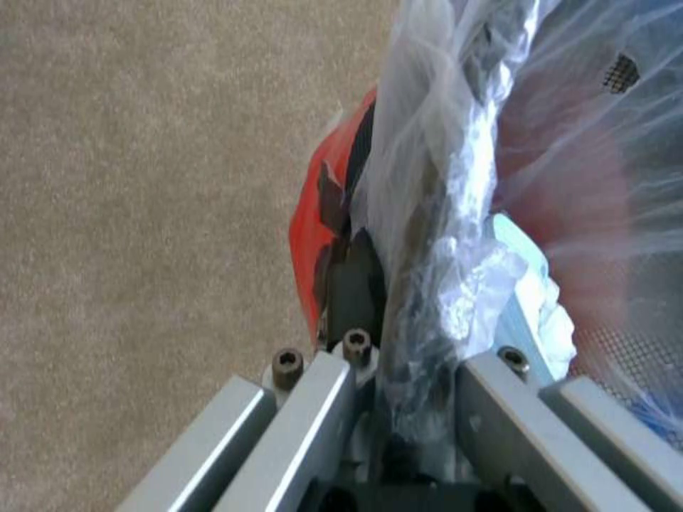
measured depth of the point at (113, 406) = 41.4 cm.
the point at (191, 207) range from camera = 48.7 cm.
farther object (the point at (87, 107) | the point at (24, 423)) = The point at (87, 107).
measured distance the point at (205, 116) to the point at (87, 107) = 14.4 cm.
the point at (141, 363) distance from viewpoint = 43.3 cm.
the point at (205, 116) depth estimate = 51.2 cm.
